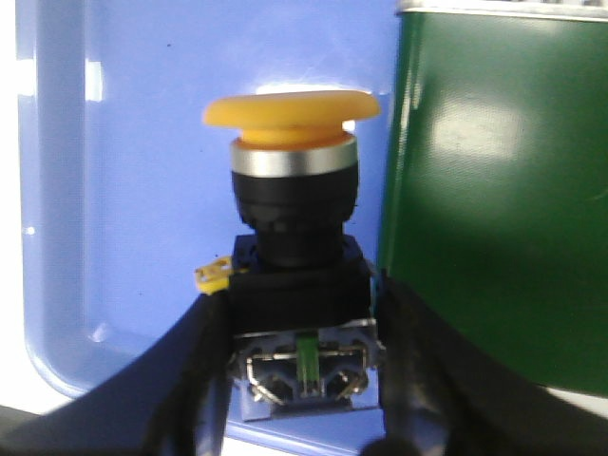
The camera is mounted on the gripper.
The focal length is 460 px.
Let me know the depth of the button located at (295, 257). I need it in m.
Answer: From where the picture was taken, the button located at (295, 257) is about 0.111 metres away.
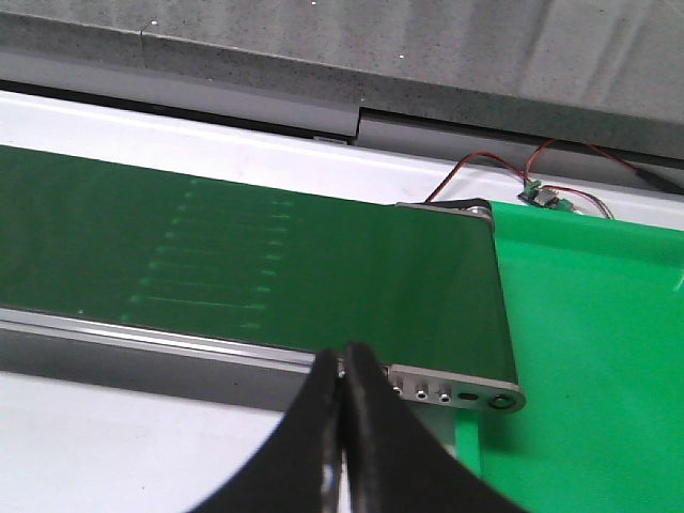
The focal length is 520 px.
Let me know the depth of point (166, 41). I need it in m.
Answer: From where the picture was taken, point (166, 41) is about 0.515 metres away.
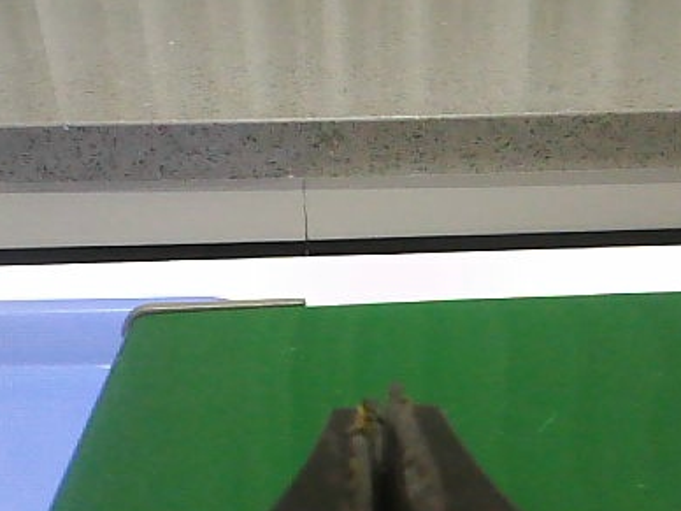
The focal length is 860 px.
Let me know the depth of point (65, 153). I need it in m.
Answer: From where the picture was taken, point (65, 153) is about 0.555 metres away.
